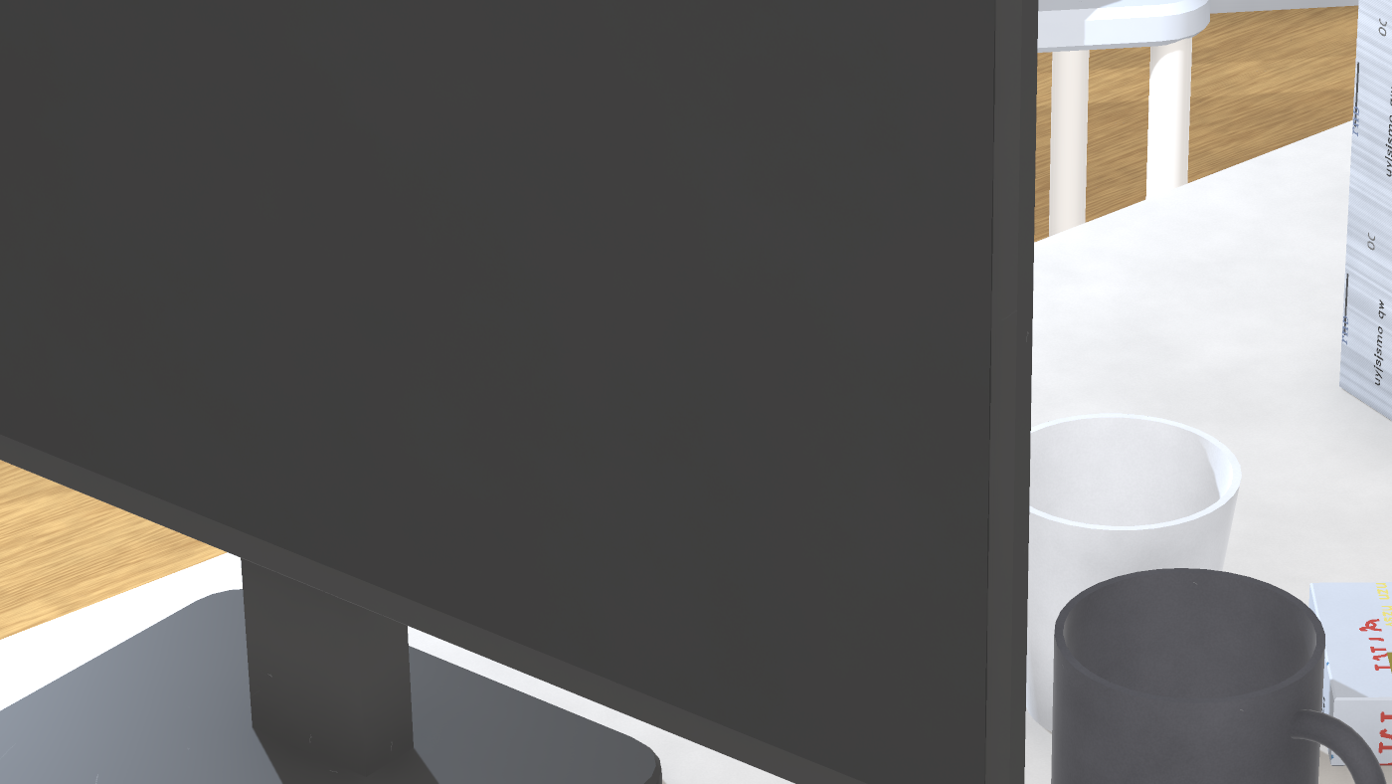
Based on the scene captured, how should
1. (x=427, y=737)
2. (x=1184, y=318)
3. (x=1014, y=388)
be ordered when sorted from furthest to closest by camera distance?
(x=1184, y=318) → (x=427, y=737) → (x=1014, y=388)

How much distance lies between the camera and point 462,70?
149.1 centimetres

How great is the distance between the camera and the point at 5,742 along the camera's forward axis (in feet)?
5.558

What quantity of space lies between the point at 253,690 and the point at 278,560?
0.072 meters

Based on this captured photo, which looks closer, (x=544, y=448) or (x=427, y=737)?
(x=544, y=448)

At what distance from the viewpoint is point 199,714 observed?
1709mm

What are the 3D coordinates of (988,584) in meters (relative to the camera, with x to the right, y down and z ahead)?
(0.088, 0.058, 1.429)

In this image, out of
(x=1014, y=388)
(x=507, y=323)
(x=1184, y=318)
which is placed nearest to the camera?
(x=1014, y=388)

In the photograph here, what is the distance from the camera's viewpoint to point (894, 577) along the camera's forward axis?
4.765 feet

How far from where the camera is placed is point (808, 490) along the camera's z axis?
1.462 meters

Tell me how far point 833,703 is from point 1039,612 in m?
0.206

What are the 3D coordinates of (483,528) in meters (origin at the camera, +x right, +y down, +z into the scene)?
(-0.070, 0.045, 1.565)

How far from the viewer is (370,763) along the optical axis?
1669mm

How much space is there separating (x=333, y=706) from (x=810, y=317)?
0.312m

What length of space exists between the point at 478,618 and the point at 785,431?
0.563 ft

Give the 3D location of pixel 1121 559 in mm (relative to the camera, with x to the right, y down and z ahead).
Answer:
(147, 58, 1651)

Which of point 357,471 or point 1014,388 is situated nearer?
point 1014,388

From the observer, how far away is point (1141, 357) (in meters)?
1.972

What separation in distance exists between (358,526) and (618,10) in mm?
249

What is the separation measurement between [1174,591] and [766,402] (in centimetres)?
23.1

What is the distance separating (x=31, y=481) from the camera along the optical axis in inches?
141.59

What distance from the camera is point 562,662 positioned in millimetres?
1566
